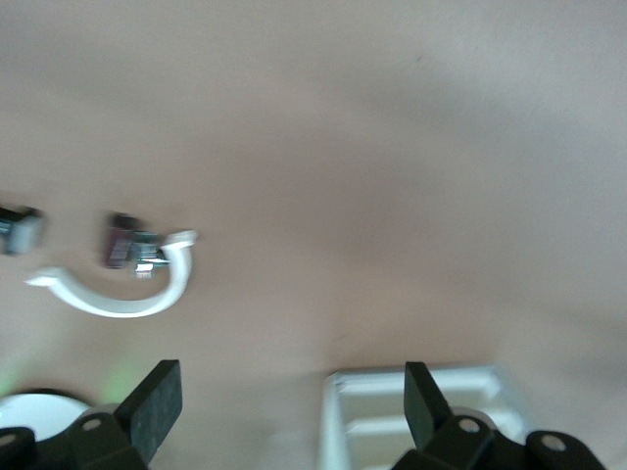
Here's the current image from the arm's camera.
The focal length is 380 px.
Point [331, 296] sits 0.519 meters from the camera.
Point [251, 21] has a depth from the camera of 0.332 meters.
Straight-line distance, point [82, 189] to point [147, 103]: 0.125 meters.
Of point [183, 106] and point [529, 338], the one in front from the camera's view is point [183, 106].
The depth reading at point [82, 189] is 0.405 meters.
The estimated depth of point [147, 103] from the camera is 0.363 meters.
